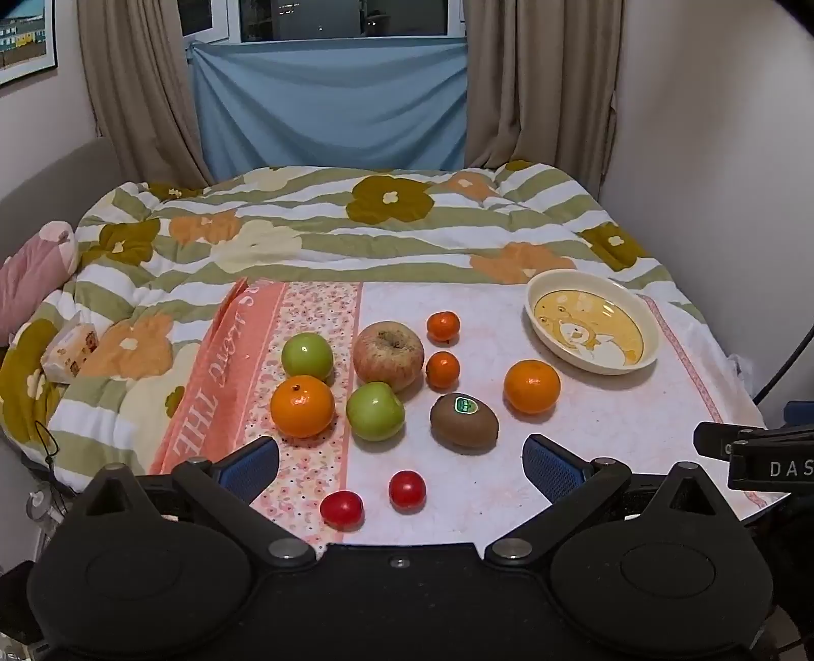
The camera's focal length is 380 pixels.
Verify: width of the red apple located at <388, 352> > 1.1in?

Yes.

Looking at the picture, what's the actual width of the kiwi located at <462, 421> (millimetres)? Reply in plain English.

Measured across, the kiwi located at <462, 421> comes to 64mm.

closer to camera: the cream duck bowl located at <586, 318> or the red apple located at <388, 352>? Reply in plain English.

Of the cream duck bowl located at <586, 318> and the red apple located at <388, 352>, the camera is closer to the red apple.

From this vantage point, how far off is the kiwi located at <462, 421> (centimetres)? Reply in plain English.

The estimated depth of the kiwi located at <462, 421> from the camera is 33.0cm.

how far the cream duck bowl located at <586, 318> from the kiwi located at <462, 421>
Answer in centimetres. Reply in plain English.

Straight-line distance, the cream duck bowl located at <586, 318> to the kiwi located at <462, 421>: 27.2cm.

